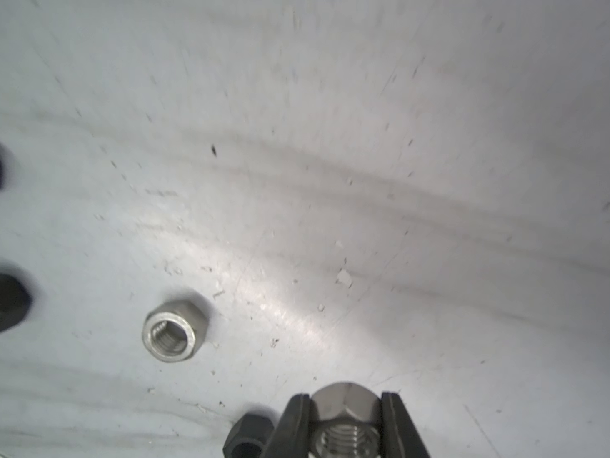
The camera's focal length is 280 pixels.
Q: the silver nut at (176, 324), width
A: 1.0 inches
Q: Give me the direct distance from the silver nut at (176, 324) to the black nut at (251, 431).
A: 2.4 inches
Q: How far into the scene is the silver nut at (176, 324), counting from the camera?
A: 5.4 inches
